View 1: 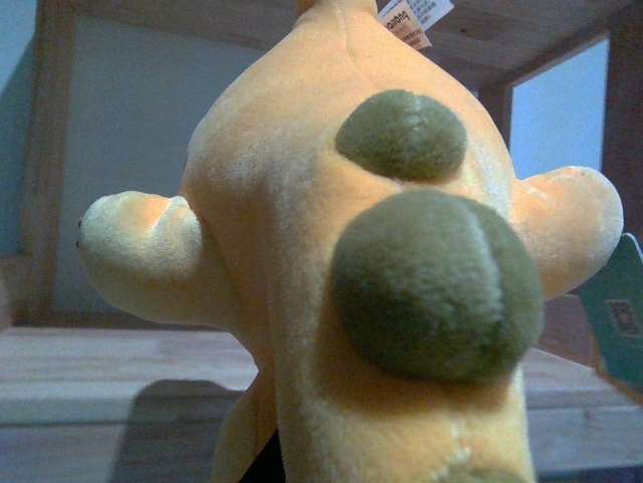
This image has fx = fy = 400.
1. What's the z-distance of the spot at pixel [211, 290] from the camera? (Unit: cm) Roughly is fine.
approx. 12 centimetres
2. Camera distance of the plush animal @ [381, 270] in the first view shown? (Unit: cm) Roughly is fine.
approx. 5 centimetres
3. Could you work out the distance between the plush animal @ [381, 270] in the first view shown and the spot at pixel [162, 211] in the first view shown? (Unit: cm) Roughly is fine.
approx. 10 centimetres
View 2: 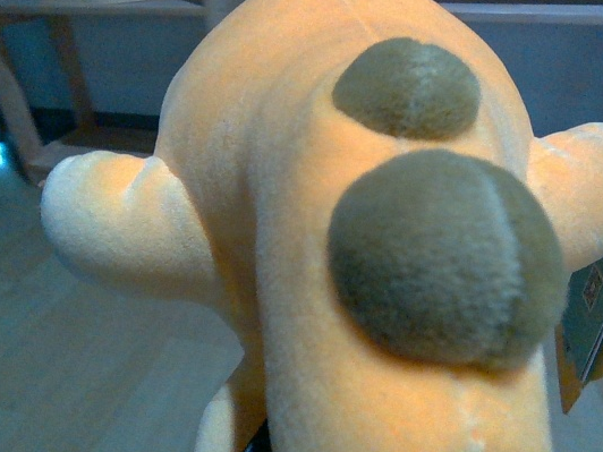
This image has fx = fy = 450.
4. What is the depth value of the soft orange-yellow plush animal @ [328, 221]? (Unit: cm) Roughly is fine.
approx. 5 centimetres
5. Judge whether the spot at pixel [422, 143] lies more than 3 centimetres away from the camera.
yes
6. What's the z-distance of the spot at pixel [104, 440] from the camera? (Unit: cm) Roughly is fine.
approx. 67 centimetres
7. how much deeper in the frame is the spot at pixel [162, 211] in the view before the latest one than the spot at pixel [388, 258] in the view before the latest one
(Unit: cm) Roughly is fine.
approx. 8 centimetres
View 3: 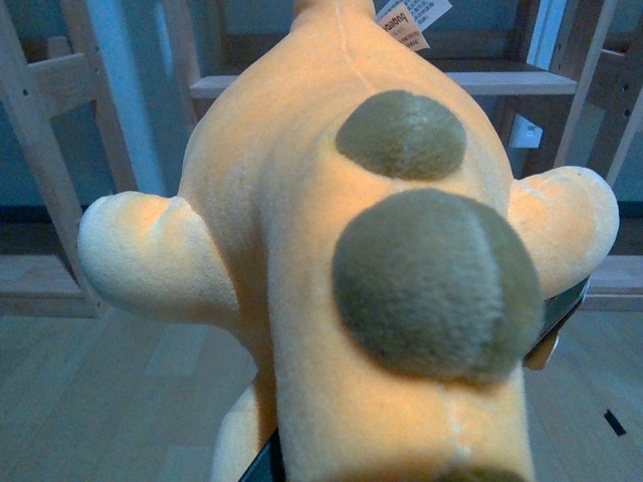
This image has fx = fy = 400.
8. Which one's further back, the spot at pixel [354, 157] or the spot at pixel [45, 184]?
the spot at pixel [45, 184]
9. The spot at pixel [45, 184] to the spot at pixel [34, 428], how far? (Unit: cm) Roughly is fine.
approx. 46 centimetres
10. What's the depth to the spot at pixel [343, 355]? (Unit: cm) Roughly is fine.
approx. 5 centimetres
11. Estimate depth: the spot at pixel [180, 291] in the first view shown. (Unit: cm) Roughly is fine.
approx. 12 centimetres
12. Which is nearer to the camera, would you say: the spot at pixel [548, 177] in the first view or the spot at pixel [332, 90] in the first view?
the spot at pixel [332, 90] in the first view
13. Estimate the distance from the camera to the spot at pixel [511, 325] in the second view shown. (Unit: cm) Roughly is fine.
approx. 4 centimetres
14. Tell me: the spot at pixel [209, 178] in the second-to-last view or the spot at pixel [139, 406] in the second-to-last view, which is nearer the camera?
the spot at pixel [209, 178] in the second-to-last view
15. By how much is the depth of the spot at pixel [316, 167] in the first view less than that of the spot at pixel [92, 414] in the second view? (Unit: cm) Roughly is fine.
64 centimetres
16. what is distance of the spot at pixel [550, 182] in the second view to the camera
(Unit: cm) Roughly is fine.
approx. 11 centimetres
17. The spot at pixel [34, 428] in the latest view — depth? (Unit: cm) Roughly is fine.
approx. 68 centimetres
